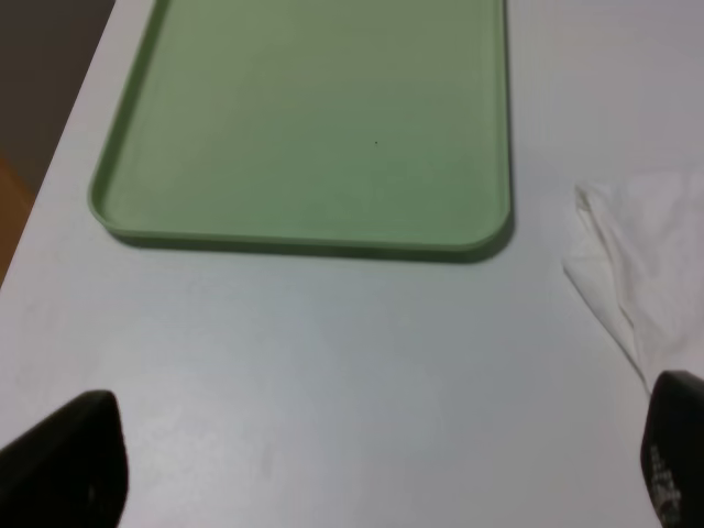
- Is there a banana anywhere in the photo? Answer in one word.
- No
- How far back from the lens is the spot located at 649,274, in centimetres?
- 35.8 centimeters
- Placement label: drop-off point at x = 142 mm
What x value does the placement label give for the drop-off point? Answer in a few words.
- 142 mm
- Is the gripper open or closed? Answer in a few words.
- Wide open
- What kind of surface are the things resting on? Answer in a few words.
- A white tabletop
